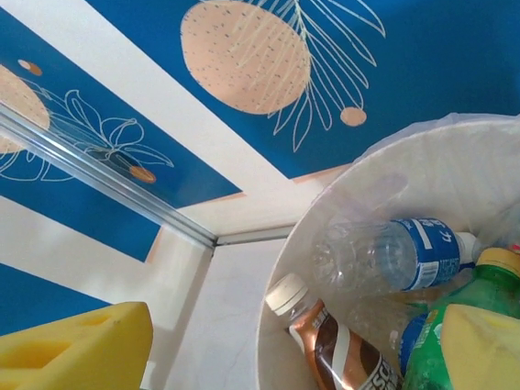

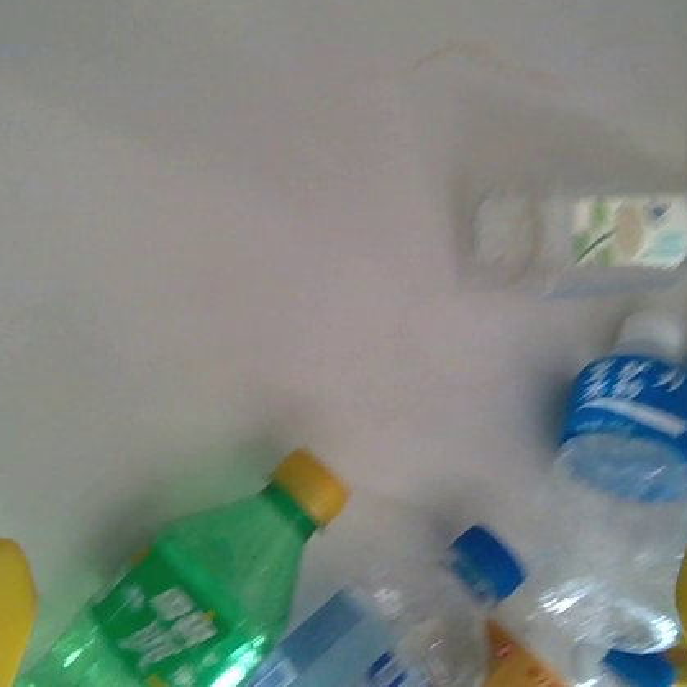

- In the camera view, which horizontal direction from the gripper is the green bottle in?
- left
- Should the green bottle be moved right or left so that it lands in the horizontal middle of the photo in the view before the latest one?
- left
